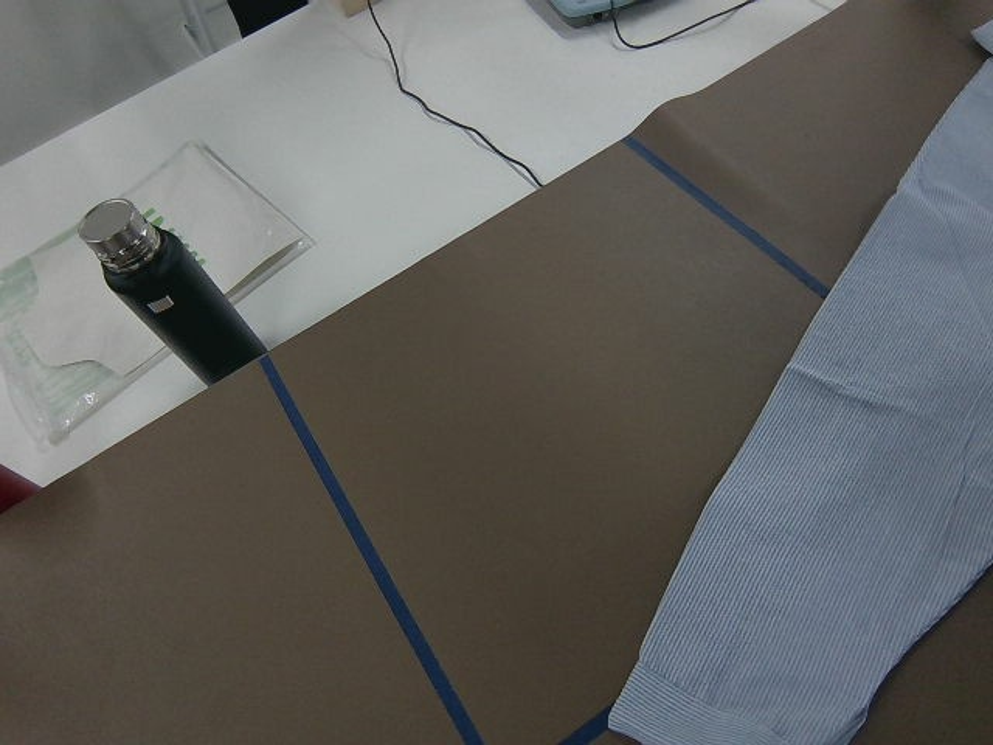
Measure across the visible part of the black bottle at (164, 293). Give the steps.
Physical span ≈ 6.7 cm
Edge pixels: (139, 318), (196, 263)
Span in pixels = √((196 − 139)² + (318 − 263)²) = 79 px
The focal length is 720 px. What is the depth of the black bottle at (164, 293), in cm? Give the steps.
Distance from the camera = focal length × physical span / span in pixels = 720 × 6.7 / 79 = 61.1 cm
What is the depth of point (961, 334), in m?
0.53
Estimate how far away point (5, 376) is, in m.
0.81
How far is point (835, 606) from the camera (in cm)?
44.8
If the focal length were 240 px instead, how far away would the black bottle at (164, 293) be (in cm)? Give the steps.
Distance from the camera = focal length × physical span / span in pixels = 240 × 6.7 / 79 = 20.4 cm
